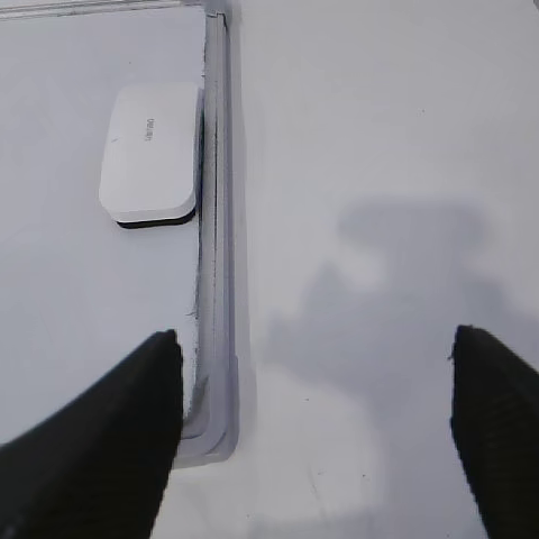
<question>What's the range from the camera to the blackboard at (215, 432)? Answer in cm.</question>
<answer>around 28.9 cm</answer>
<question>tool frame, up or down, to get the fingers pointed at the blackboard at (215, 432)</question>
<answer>down</answer>
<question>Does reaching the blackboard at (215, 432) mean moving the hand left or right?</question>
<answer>left</answer>
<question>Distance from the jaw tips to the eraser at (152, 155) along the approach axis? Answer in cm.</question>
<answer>around 27.2 cm</answer>
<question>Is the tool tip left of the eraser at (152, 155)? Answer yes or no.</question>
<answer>no</answer>
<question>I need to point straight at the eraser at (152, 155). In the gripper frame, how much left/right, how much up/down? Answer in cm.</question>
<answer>left: 10.6 cm, down: 2.4 cm</answer>
